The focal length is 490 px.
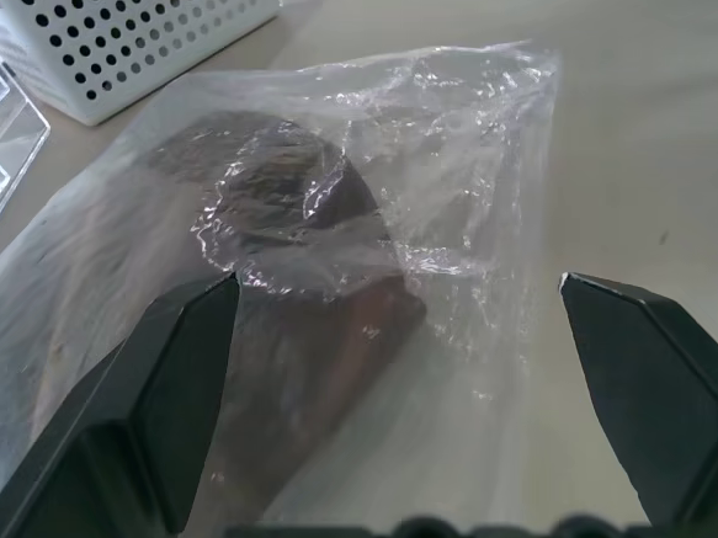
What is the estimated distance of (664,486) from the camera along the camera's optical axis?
72mm

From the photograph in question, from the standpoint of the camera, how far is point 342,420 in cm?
12.4

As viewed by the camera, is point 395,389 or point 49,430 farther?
point 395,389

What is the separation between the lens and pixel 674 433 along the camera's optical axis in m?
0.070

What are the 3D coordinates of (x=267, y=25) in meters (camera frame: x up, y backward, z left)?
(0.194, -0.382, 0.072)

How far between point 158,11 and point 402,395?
330 mm

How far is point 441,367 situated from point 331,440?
0.036 meters

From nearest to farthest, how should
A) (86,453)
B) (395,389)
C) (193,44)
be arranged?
(86,453) < (395,389) < (193,44)

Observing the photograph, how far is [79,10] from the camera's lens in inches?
11.76

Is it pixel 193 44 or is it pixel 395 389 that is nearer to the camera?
pixel 395 389

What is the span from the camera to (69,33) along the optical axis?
0.303 meters

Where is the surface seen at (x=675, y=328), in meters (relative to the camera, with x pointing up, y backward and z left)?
(-0.009, -0.073, -0.049)

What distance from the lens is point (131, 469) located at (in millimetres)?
62

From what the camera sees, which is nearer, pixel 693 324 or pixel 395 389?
pixel 693 324

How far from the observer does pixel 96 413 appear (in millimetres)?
60

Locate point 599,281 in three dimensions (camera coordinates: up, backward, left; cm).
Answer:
(-0.2, -9.4, -4.7)

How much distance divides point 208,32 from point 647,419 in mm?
383

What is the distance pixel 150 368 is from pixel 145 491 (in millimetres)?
17

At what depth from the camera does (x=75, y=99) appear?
31.1 cm

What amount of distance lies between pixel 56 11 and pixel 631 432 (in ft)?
1.206

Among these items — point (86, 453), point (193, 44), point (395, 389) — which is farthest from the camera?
point (193, 44)

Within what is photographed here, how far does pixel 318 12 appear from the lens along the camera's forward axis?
37.2 centimetres
